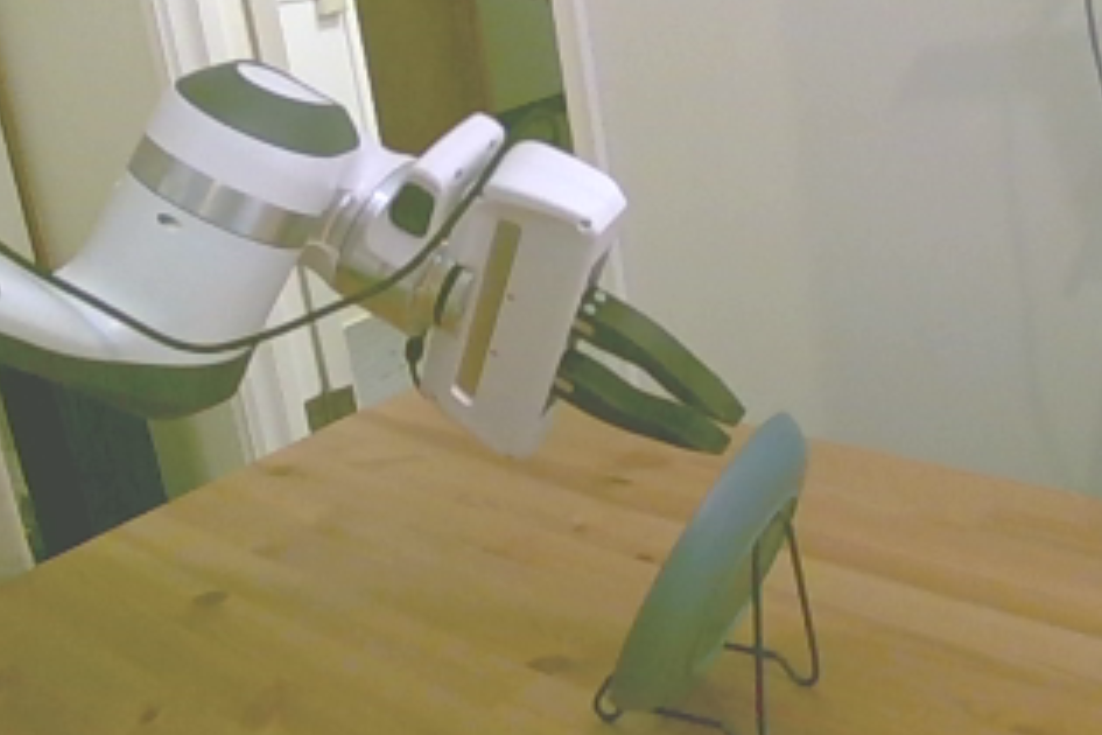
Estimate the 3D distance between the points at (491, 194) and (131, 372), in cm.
19.0
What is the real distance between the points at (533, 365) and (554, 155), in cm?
12.2
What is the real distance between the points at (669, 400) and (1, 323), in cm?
32.2
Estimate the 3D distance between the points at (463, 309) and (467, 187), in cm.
8.9
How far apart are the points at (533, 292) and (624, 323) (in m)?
0.05
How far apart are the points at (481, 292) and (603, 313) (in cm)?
6.8
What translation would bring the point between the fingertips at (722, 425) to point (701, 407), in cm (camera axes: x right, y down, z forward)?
-1.2, -1.1, -1.5
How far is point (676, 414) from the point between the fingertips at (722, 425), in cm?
2.5
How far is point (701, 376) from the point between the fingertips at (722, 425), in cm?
2.9
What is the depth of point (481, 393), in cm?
77.6
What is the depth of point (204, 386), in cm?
67.1
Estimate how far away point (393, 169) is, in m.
0.74
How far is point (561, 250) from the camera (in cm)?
69.1
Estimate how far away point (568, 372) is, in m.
0.75
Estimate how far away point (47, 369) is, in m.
0.62
